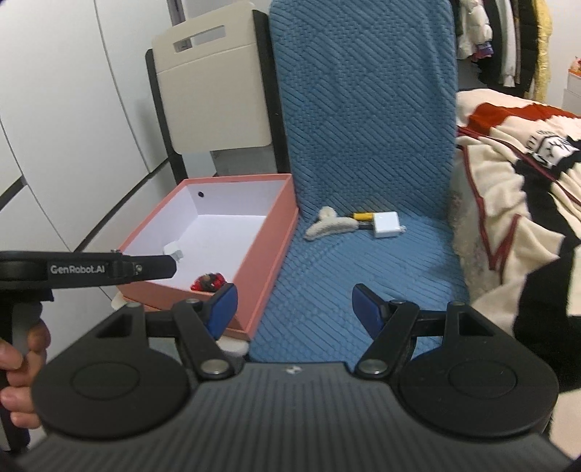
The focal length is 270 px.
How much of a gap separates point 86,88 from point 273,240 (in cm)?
62.6

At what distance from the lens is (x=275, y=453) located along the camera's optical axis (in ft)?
0.109

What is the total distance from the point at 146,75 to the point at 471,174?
922mm

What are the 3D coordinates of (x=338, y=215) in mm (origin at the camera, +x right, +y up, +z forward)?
(102, 19, 625)

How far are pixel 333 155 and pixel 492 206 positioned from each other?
1.104ft

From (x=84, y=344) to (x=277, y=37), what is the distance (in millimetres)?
546

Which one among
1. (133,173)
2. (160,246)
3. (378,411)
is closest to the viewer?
(378,411)

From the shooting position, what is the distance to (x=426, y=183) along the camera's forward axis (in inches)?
20.82

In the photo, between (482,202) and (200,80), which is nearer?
(482,202)

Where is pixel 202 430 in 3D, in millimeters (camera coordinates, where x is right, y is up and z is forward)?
(-17, -38, 36)

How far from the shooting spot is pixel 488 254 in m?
0.334

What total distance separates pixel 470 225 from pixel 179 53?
0.736 m

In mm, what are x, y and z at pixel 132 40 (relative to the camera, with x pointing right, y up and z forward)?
(-496, 562, 568)

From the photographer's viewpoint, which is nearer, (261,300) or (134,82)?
(261,300)

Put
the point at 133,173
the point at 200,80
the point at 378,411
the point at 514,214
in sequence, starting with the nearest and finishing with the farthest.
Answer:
the point at 378,411 < the point at 514,214 < the point at 200,80 < the point at 133,173

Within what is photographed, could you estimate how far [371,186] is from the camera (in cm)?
57.2

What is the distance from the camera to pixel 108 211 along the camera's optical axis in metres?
0.609

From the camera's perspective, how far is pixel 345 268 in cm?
50.7

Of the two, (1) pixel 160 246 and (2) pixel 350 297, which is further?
(1) pixel 160 246

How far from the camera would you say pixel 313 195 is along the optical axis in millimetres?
612

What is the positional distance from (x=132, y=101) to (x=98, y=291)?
55.0cm

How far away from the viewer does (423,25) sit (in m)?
0.353

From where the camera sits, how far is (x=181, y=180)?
719 millimetres
